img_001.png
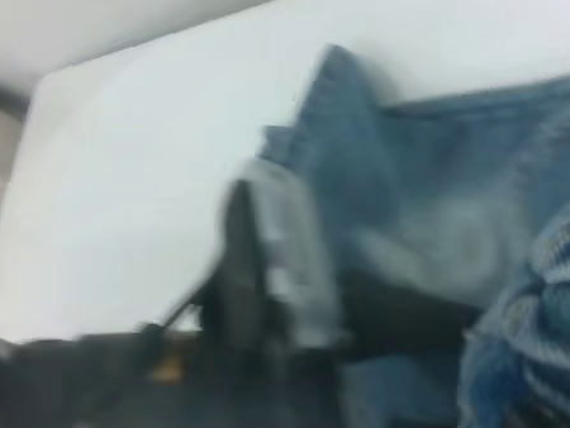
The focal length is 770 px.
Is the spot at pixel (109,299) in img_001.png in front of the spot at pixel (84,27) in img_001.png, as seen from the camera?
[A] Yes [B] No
A
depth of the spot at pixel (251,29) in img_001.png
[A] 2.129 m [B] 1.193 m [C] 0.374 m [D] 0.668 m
D
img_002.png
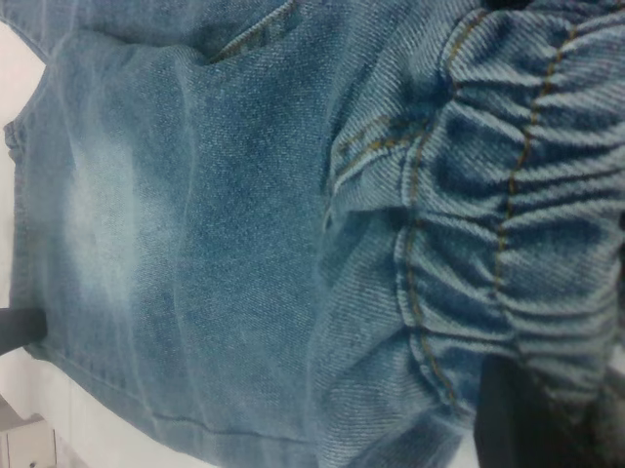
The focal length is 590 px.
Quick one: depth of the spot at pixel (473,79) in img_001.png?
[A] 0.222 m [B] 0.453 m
B
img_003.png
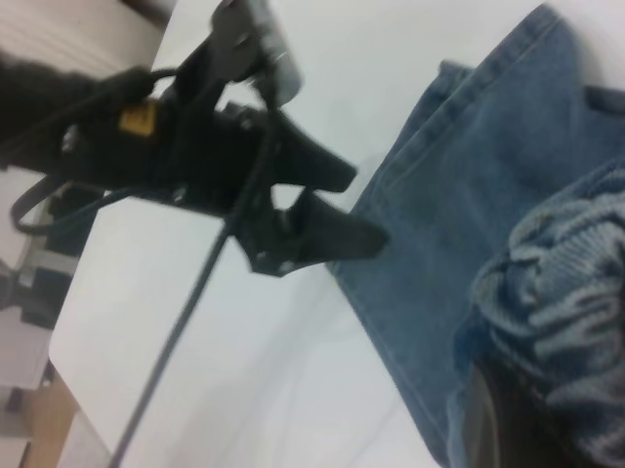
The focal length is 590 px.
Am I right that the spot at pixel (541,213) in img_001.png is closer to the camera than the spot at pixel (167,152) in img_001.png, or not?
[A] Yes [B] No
A
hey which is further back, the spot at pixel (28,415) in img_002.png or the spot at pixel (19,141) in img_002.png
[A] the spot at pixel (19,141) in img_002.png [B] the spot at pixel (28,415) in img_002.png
B
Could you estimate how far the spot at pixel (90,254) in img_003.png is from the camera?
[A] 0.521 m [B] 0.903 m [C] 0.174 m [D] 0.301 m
B
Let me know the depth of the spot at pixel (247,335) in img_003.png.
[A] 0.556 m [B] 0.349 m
A
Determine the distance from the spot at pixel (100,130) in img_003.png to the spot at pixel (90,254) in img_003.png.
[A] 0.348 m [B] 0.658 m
B
